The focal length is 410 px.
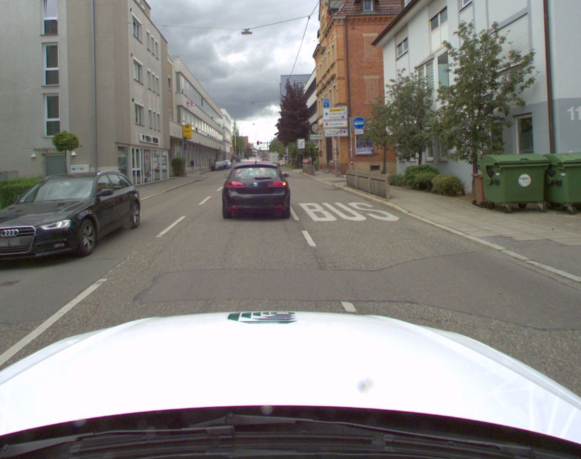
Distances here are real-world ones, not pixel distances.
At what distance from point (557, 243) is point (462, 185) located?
9681mm

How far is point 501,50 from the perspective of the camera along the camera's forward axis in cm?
1301

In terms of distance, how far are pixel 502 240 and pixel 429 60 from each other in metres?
11.7

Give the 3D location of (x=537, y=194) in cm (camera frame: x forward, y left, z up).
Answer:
(1064, -596, 92)

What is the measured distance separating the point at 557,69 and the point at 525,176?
9.99ft

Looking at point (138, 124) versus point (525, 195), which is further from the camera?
point (138, 124)

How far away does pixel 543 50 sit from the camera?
440 inches

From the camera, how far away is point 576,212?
34.8 feet

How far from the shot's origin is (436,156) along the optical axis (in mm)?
18818

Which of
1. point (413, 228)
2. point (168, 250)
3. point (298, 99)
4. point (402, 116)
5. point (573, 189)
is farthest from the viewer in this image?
point (298, 99)

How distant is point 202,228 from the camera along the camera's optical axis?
929 cm

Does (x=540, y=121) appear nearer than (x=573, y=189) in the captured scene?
No

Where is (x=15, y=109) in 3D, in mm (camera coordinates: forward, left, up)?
(20251, 14863, 6246)

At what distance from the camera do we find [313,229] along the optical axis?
912cm

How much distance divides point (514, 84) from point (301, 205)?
7358 millimetres

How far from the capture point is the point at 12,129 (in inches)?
803

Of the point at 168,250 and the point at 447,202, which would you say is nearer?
the point at 168,250

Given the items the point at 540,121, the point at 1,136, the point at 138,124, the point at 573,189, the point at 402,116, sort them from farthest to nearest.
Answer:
the point at 138,124 > the point at 1,136 > the point at 402,116 > the point at 540,121 > the point at 573,189

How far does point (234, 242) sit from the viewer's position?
7.63 metres

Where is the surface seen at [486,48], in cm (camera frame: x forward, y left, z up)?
(1197, -574, 528)

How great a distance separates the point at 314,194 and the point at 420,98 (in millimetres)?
5861

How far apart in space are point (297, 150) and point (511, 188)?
4146 centimetres

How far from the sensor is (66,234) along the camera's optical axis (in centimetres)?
696
